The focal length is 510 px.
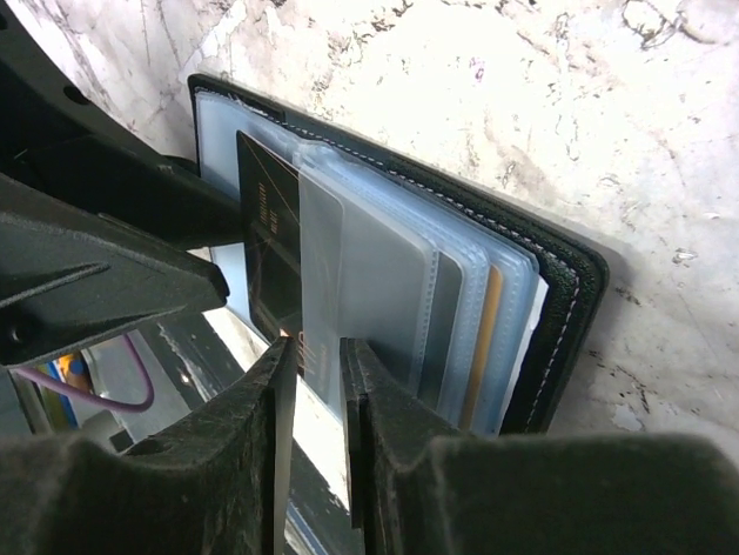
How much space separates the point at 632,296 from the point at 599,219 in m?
0.015

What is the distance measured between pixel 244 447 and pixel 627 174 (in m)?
0.076

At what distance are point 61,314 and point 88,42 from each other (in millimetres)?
180

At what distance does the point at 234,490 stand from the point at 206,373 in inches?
10.75

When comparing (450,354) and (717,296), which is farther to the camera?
(450,354)

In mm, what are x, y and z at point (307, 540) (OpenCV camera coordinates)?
(-35, 147, 281)

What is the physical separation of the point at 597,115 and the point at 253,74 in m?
0.111

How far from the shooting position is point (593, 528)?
1.21 inches

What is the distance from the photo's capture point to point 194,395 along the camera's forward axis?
349mm

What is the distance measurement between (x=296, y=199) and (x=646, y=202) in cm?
9.1

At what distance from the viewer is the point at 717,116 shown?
0.076 metres

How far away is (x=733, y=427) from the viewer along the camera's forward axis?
0.293ft

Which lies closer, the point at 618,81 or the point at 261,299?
the point at 618,81

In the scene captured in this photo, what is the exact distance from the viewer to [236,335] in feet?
0.831

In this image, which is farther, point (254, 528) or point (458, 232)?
point (458, 232)

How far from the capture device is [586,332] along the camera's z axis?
9.7cm

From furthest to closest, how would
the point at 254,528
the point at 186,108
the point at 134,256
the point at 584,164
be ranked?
the point at 186,108, the point at 134,256, the point at 584,164, the point at 254,528

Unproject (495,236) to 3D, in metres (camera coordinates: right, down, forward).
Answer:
(0.025, -0.008, 0.104)

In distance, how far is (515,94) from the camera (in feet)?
0.320

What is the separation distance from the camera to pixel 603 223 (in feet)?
0.308

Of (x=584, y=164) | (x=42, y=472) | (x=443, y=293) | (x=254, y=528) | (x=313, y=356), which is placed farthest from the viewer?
(x=313, y=356)

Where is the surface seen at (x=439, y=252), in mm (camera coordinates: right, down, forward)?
(15, -5, 109)

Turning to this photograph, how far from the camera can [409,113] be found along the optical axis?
118mm
